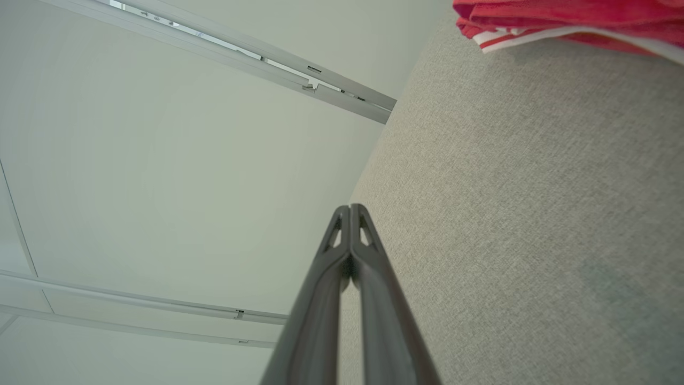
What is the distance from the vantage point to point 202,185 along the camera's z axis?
0.780m

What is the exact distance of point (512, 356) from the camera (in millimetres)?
148

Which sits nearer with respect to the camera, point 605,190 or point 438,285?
point 605,190

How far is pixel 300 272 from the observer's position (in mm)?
1026

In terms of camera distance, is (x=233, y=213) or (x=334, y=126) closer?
(x=334, y=126)

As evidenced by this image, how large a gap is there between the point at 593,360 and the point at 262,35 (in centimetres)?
73.5

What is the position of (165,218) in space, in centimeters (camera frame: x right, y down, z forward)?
(-55.5, 8.8, 82.2)

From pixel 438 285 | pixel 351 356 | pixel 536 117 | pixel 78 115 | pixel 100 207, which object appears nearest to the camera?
pixel 536 117

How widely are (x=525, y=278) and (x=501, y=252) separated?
2.1cm

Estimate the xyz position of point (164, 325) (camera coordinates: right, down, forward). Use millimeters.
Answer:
(-740, 564, 1072)

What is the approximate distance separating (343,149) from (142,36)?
0.538m

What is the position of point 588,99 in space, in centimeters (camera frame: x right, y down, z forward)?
(13.9, -5.2, 14.2)

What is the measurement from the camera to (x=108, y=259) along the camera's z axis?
0.868 m

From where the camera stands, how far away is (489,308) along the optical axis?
0.548 feet

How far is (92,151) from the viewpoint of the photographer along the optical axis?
0.676 m

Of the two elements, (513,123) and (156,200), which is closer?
(513,123)

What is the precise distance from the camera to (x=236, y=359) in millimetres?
1049

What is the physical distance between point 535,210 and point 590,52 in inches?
3.84

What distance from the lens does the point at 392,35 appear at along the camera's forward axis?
2.072 ft

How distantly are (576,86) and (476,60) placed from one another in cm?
11.0

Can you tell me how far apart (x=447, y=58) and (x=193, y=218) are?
83.7cm

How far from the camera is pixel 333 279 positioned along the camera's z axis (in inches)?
2.84

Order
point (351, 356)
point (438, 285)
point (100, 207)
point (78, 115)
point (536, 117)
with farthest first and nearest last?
point (100, 207) > point (78, 115) > point (351, 356) > point (438, 285) > point (536, 117)
